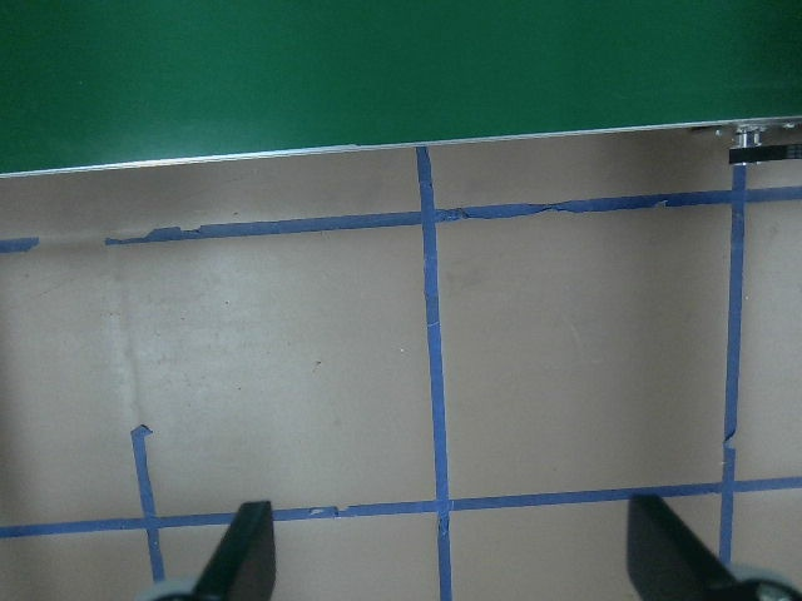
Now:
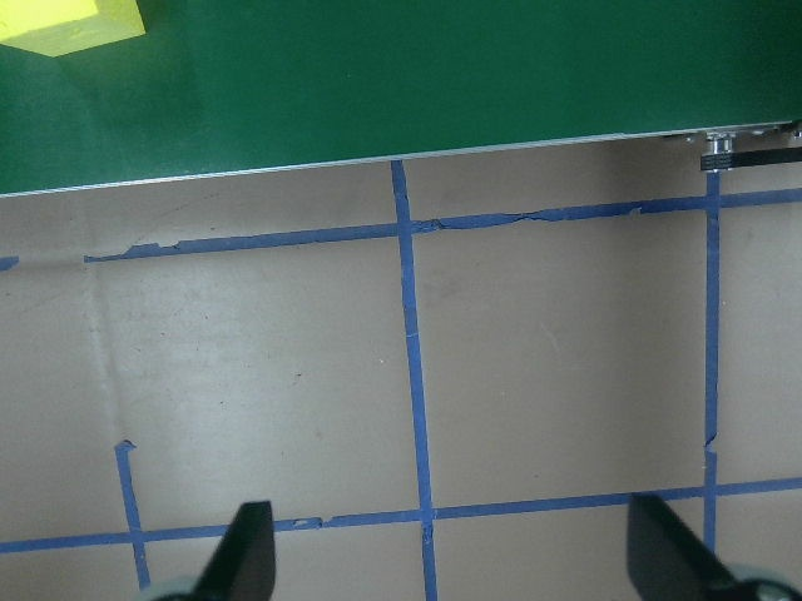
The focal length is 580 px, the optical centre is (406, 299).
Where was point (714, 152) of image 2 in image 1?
[743, 145]
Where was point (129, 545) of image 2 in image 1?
[143, 531]
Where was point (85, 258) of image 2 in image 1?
[107, 240]
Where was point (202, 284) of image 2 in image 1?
[223, 269]
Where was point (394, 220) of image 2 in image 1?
[418, 209]
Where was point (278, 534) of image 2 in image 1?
[293, 523]
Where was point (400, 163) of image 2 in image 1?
[425, 150]
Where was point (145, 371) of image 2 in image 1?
[164, 355]
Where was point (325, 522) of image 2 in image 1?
[341, 511]
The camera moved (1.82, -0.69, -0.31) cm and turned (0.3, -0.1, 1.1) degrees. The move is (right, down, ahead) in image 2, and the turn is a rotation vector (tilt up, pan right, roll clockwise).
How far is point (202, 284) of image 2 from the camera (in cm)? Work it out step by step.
Match in image 1: (223, 269)
Lens distortion: small
With the camera's turn undone = (223, 269) rotated by (-0.3, 0.1, -1.1) degrees = (224, 276)
Disparity in x = 224 - 202 = 22 px
Pixels from centre = 224 - 406 = -182 px
Depth = (focal length · move right - pixels from centre · move ahead) / disparity = (580 · 1.82 - (-182) · (-0.31)) / 22 = (1055.6 - 56.42) / 22 = 999.18 / 22 = 45.4 cm
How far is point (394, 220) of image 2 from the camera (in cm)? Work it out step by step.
Match in image 1: (418, 209)
Lens distortion: small
With the camera's turn undone = (418, 209) rotated by (-0.3, 0.1, -1.1) degrees = (417, 212)
Disparity in x = 417 - 394 = 23 px
Pixels from centre = 417 - 406 = 11 px
Depth = (focal length · move right - pixels from centre · move ahead) / disparity = (580 · 1.82 - 11 · (-0.31)) / 23 = (1055.6 - (-3.41)) / 23 = 1059.01 / 23 = 46.0 cm
